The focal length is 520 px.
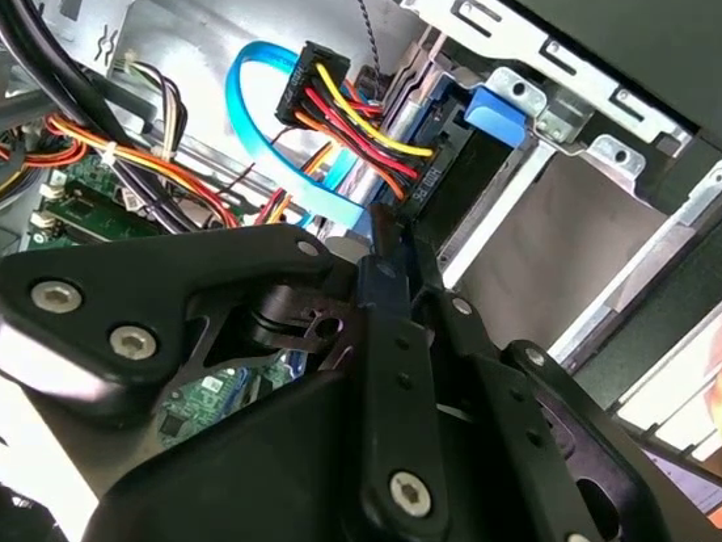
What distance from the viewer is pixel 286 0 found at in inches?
10.64

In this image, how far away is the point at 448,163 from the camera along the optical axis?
5.79 inches

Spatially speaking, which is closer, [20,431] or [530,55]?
[20,431]

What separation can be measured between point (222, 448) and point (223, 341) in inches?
1.64

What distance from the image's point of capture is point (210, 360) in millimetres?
104

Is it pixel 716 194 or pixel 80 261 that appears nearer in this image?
pixel 80 261

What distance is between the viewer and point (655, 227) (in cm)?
14.8

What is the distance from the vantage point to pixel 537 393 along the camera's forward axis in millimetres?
111

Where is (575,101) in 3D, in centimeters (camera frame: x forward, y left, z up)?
(14.2, -5.9, 4.6)

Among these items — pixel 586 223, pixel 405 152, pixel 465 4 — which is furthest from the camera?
pixel 586 223

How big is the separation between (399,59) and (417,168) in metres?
0.16

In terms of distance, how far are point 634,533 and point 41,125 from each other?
31.7cm

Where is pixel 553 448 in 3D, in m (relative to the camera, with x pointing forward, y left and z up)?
(0.084, -0.031, -0.029)

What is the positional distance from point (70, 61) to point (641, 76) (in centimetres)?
18.8

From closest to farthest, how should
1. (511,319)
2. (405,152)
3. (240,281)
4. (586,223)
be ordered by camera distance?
(240,281) → (405,152) → (586,223) → (511,319)

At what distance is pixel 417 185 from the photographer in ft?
0.49

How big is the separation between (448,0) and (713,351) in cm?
35.6

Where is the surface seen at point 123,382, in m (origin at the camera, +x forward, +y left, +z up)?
(0.066, 0.031, -0.014)

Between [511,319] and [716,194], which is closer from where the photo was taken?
[716,194]

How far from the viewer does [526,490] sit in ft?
0.24

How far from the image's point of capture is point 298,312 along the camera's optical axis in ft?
0.36

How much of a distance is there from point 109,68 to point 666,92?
220mm

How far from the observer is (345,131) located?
0.14m
